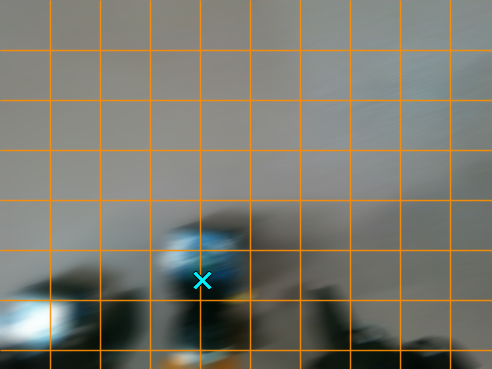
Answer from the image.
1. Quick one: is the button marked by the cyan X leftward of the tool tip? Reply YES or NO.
YES.
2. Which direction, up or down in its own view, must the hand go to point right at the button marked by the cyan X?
up
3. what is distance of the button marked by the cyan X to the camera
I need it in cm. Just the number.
14.8
